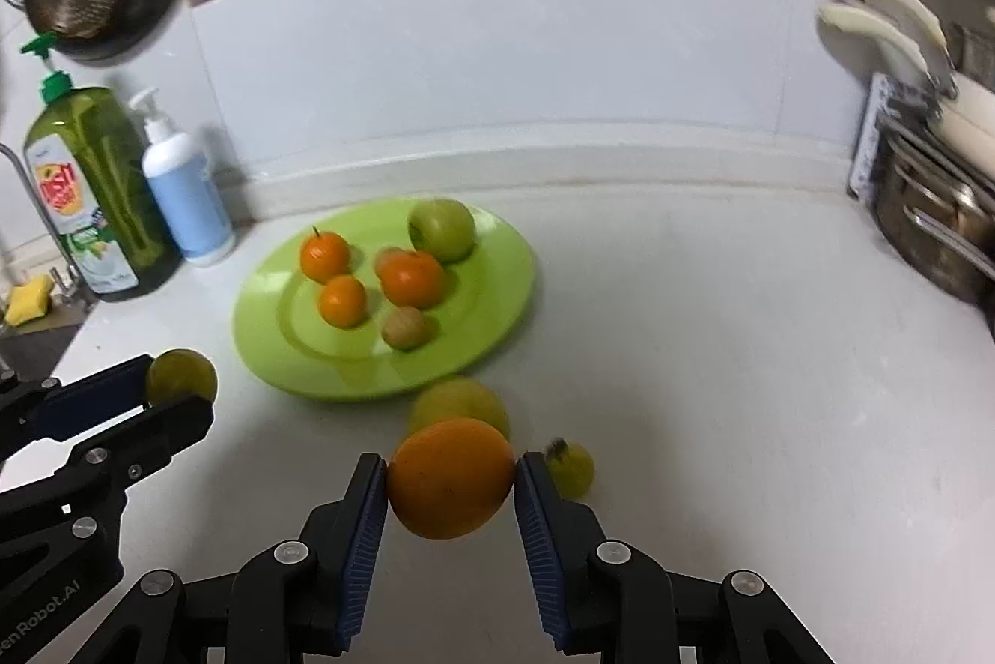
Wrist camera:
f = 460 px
Q: in the photo, does the orange at 450,476 have to go down or up to get to the green plate at 300,354?
A: up
Q: Measured against the green plate at 300,354, does the orange at 450,476 sit left or right in the frame?
A: right
Q: Would the orange at 450,476 be narrow enough for fingers opened to 0.02 m? (Y/N)
A: N
Q: From the orange at 450,476, which vertical direction in the image leads to the large green apple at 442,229? Say up or down.
A: up
